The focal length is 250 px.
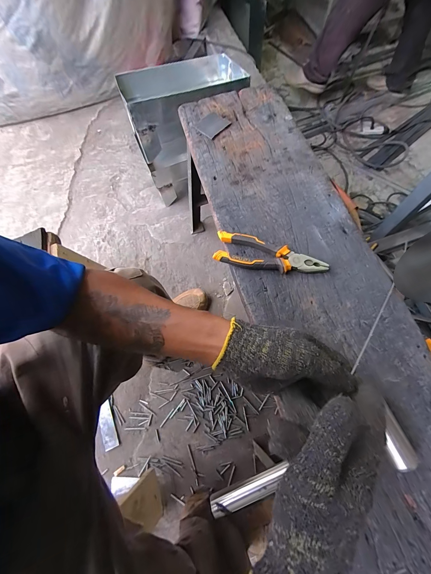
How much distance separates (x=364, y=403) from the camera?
23.2 centimetres

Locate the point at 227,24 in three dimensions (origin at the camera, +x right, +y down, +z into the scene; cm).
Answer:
(6.4, -132.8, 123.7)

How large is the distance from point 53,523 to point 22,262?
31.4cm

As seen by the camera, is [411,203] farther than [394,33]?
No

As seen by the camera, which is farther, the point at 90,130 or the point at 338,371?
the point at 90,130

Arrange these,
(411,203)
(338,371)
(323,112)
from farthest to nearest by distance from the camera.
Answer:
(323,112) > (411,203) > (338,371)

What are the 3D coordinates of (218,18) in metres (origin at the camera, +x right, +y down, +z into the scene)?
(0.019, -1.344, 1.227)

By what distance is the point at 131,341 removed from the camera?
0.288 m

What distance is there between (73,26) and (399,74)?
1695 mm

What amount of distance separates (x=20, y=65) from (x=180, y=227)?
33.51 inches

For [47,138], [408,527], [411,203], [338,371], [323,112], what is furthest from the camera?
[323,112]

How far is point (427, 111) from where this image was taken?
1.415 m

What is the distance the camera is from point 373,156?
52.03 inches

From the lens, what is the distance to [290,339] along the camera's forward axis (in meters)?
0.252

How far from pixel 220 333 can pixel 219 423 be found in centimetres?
56.2

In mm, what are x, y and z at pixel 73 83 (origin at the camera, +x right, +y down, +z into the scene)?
(-604, -877, 1101)

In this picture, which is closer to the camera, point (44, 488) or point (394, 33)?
point (44, 488)

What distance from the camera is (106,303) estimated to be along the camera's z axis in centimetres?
27.8

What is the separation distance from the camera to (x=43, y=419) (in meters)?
0.345

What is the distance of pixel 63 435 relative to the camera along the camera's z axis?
0.349 m

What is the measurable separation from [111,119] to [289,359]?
1.384m

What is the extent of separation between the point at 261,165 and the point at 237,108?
0.604 ft

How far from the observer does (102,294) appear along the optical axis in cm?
28.0
